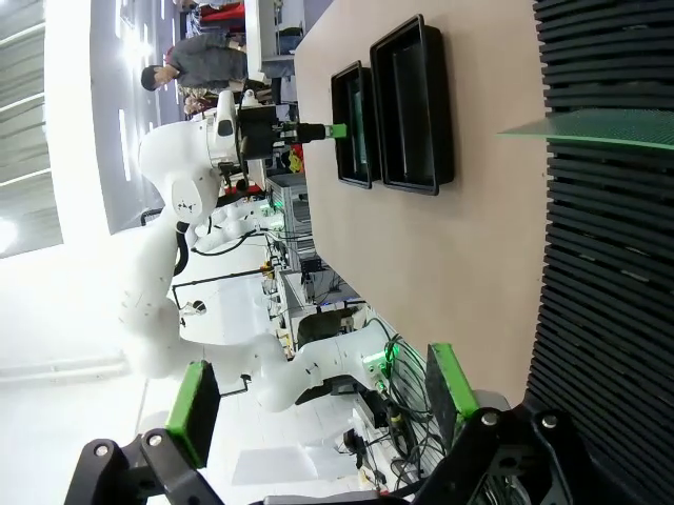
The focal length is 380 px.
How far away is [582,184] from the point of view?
0.690 ft

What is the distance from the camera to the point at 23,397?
3.533 meters

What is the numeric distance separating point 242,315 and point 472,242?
2.532 metres

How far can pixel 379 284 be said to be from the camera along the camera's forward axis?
2.186ft

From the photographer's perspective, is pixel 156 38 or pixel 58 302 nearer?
pixel 58 302

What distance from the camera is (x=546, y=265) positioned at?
0.278 metres

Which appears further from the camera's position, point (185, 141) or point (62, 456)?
point (62, 456)

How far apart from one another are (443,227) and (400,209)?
0.112 meters

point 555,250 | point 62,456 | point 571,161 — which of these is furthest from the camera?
point 62,456

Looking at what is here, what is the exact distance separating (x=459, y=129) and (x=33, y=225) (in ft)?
15.549

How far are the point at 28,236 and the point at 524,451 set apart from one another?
4.929 m

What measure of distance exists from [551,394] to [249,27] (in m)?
2.223

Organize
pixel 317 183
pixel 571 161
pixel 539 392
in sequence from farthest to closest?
pixel 317 183, pixel 539 392, pixel 571 161

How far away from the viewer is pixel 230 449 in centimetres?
310.7

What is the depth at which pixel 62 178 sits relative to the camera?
3.347 meters

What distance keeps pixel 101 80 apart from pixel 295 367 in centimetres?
439.2

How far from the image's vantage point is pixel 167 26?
7032mm

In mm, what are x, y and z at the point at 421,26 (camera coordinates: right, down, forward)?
(80, -228, 319)

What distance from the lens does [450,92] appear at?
35.5 cm

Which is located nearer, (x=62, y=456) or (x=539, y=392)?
(x=539, y=392)

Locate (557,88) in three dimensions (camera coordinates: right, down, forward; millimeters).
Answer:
(146, -115, 209)

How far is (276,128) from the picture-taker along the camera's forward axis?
0.576 metres

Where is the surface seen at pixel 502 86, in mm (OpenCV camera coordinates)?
(139, -147, 280)
